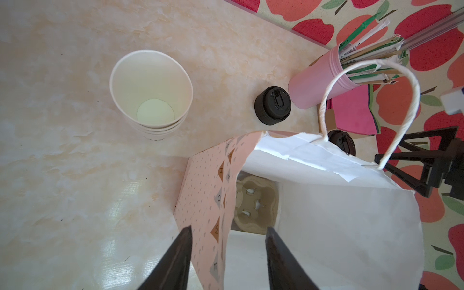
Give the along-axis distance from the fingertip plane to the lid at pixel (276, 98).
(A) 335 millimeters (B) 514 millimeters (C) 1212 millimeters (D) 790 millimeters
A
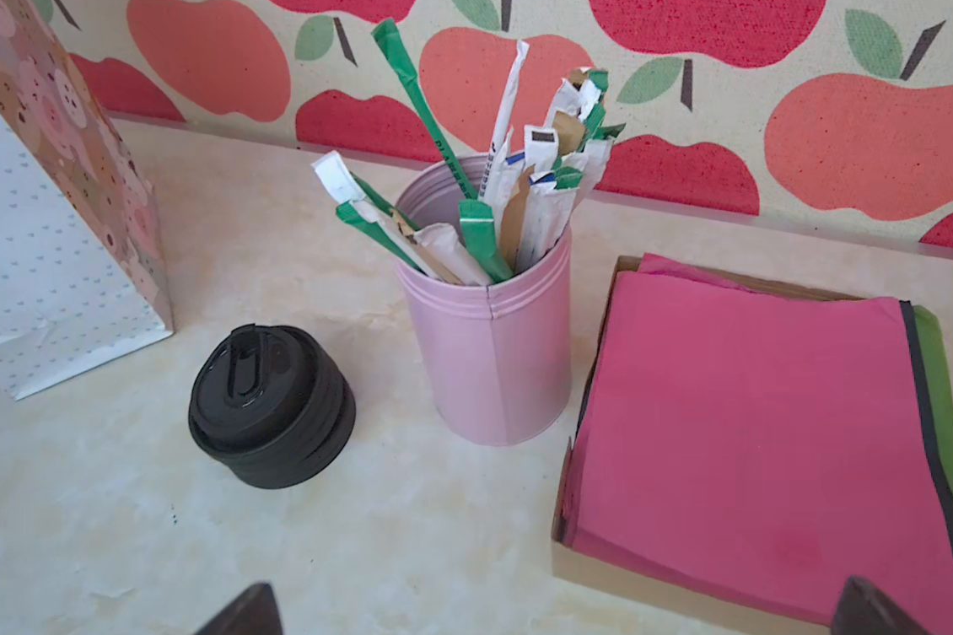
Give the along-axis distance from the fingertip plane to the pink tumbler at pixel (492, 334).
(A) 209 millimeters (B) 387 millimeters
A
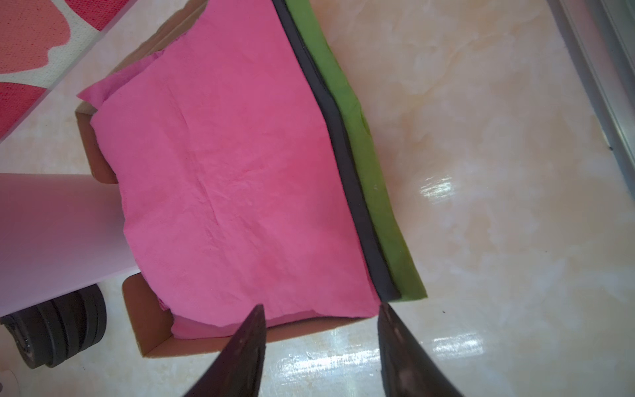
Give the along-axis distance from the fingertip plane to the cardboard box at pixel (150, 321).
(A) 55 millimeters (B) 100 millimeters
A
